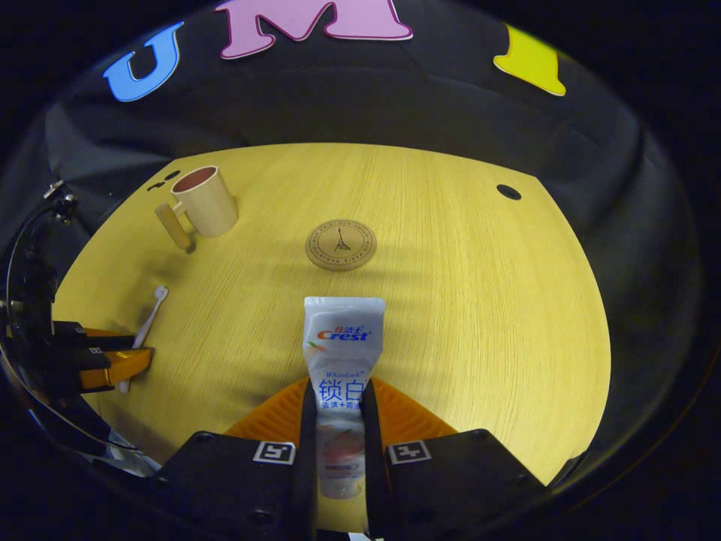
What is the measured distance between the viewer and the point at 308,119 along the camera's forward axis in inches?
17.19

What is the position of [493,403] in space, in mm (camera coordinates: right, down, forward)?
(136, 146, 179)

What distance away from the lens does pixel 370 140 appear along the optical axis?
47.9 centimetres

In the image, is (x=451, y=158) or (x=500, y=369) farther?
(x=451, y=158)

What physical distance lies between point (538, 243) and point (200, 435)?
44.4cm

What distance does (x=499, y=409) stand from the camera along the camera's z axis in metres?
0.17

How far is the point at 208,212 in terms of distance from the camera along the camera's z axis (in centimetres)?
28.8

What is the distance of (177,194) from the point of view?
248mm

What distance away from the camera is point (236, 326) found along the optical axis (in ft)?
0.77

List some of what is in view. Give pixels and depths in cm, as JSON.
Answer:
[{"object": "toothpaste", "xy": [342, 376], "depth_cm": 12.1}]

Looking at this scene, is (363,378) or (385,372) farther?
(385,372)

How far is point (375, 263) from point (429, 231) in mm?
100

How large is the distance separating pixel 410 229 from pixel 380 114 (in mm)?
318

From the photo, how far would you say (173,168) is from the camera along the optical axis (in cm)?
52.1

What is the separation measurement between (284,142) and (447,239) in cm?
48.5

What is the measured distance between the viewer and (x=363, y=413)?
9.9cm

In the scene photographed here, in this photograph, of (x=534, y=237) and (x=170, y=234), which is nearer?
(x=170, y=234)

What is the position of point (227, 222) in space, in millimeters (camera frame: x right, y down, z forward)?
(-202, -85, 323)
